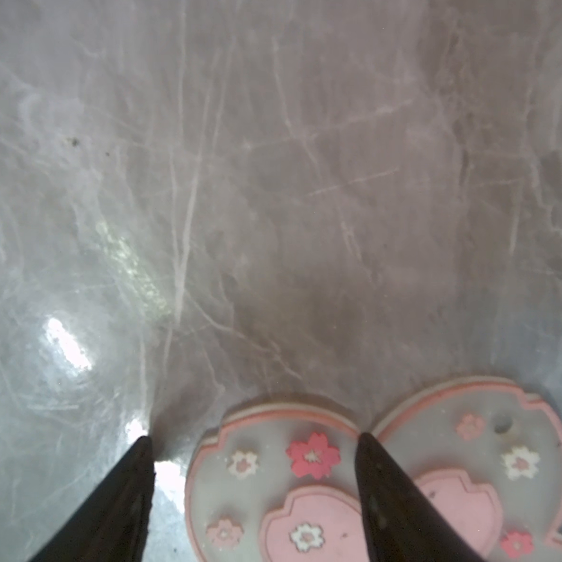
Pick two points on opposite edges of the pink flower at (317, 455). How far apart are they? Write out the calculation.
Real span ≈ 1.5 cm
Endpoints: (291, 467), (335, 448)
Span in the image = √((335 − 291)² + (467 − 448)²) = 48 px
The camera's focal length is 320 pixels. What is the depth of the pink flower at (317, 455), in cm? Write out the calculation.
Depth = focal length × real span / span in the image = 320 × 1.5 / 48 = 10.0 cm
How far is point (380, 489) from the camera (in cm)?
7.7
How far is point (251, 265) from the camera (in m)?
0.089
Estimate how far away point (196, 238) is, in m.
0.088
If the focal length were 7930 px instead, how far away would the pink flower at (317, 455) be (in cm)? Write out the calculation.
Depth = focal length × real span / span in the image = 7930 × 1.5 / 48 = 247.8 cm
